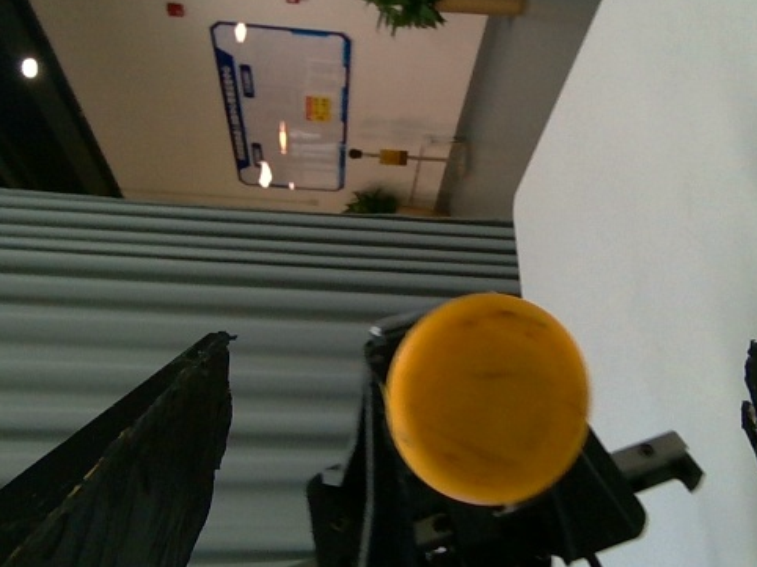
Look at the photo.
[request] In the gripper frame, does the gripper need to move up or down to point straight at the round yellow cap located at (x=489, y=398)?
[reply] It's down.
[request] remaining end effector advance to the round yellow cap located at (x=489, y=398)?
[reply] I'd say 0.5 in.
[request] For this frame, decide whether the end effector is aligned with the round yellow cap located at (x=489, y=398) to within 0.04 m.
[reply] Yes.
